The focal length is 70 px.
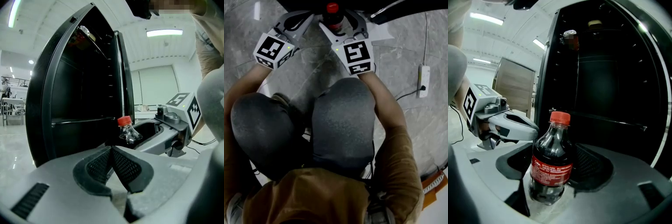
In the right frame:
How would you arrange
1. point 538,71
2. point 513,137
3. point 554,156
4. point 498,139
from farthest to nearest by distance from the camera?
point 538,71
point 498,139
point 513,137
point 554,156

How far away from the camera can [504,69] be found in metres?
0.487

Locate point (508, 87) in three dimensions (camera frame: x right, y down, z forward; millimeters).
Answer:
(-562, -272, 575)

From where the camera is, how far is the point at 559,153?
2.61 inches

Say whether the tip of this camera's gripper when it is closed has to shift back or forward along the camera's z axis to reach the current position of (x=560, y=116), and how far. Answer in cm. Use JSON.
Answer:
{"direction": "back", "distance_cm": 2.3}

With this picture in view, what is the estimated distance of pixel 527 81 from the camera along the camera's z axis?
768 millimetres

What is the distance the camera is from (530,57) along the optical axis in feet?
9.591

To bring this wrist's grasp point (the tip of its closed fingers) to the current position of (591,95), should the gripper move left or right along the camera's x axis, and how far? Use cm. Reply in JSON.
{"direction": "right", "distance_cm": 22.5}

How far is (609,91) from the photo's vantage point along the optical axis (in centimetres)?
35.9

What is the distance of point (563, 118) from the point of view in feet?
0.272

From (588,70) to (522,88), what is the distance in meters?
0.745

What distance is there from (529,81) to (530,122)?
0.839 meters

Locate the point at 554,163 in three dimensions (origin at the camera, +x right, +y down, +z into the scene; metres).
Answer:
(-0.005, 0.058, 0.063)

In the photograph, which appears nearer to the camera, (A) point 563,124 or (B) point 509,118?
(A) point 563,124

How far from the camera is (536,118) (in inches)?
8.66

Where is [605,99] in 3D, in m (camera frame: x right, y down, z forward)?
(0.290, -0.077, 0.376)

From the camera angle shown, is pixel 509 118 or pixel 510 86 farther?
pixel 510 86

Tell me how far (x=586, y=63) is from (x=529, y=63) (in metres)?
4.670

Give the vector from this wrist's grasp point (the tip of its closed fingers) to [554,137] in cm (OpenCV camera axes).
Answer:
(1.0, -2.1, -3.1)

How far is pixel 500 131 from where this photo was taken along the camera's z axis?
10.3 cm

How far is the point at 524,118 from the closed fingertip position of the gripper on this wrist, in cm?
10.3

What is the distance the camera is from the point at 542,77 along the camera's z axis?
208 millimetres

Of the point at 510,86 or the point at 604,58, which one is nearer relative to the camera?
the point at 604,58

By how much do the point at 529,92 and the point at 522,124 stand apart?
0.821 meters

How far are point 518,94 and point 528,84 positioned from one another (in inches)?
7.82

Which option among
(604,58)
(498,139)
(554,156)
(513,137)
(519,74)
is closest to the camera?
(554,156)

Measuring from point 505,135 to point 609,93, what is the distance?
1.700ft
